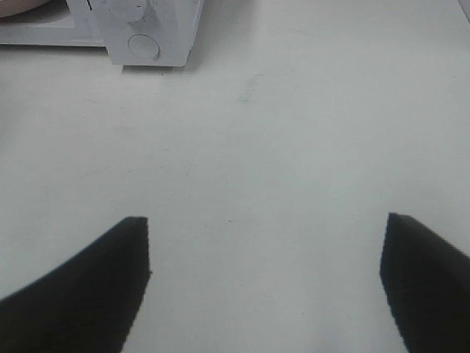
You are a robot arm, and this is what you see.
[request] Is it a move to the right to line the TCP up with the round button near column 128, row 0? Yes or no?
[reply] no
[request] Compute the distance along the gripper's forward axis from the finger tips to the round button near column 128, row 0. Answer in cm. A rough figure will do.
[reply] Roughly 36 centimeters ahead of the tips.
